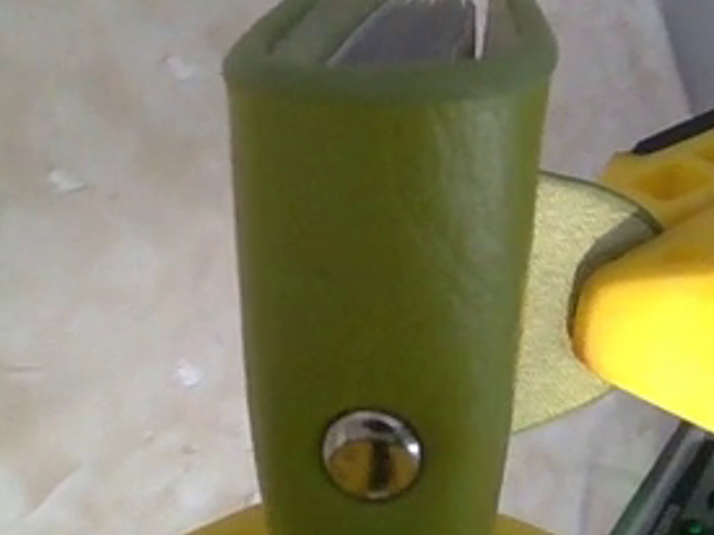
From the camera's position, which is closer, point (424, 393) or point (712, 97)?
point (424, 393)

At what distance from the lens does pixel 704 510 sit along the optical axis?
49.7 cm

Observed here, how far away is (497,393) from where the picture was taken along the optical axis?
0.061 meters

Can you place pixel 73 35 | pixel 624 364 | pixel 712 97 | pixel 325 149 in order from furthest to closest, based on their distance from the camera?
pixel 712 97 > pixel 73 35 > pixel 624 364 > pixel 325 149

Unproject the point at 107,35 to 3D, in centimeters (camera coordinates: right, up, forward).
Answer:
(-6.0, 5.6, 24.4)

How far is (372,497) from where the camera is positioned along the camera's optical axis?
62 millimetres

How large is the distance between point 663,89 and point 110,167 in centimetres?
43.5

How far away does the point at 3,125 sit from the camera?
0.216 metres

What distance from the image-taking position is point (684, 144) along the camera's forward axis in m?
0.174

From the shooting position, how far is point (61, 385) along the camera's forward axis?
0.217m

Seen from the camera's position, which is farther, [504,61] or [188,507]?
[188,507]

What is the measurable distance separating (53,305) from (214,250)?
0.173 feet

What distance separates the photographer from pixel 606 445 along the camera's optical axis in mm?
433

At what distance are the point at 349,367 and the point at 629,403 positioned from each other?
0.427 metres

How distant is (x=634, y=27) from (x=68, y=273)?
0.434 meters

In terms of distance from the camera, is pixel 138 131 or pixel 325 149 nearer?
pixel 325 149

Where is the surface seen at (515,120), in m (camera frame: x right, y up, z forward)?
(0.009, 0.008, 0.055)

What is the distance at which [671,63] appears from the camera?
613 mm

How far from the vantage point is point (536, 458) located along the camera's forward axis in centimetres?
38.0

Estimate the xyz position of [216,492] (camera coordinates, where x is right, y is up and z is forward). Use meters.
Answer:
(-0.033, -0.053, 0.248)

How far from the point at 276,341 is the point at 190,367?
192 millimetres

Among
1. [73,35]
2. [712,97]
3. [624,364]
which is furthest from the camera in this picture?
[712,97]

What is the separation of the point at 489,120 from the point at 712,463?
1.644ft
